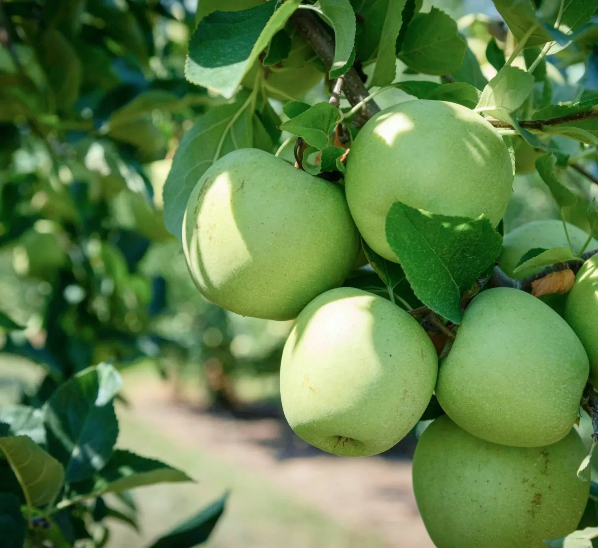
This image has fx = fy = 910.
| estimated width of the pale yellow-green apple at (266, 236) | 7.1 cm |
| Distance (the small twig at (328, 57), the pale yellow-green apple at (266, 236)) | 9.4 cm |
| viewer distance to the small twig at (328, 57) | 40.1 cm |
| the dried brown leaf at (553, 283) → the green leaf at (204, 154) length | 17.7 cm |
